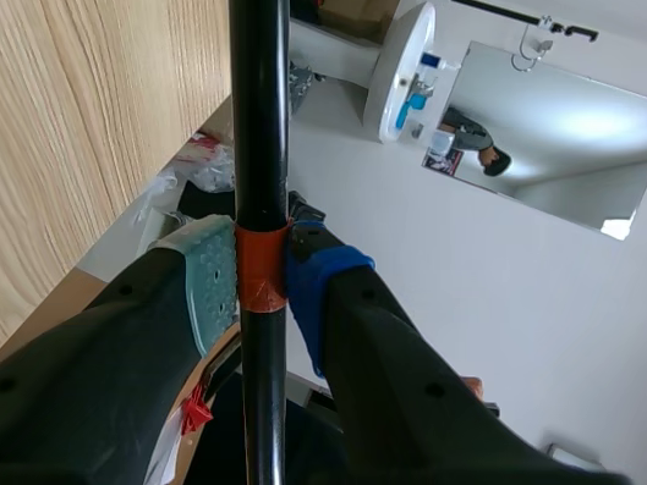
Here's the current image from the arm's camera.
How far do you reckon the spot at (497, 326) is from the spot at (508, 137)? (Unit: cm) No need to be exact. 84 cm
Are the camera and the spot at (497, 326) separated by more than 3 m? no
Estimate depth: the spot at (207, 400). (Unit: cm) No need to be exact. 69 cm
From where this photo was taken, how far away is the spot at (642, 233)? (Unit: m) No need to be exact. 2.06 m
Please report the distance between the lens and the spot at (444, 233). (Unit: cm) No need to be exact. 219 cm
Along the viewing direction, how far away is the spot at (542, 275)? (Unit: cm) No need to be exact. 214 cm
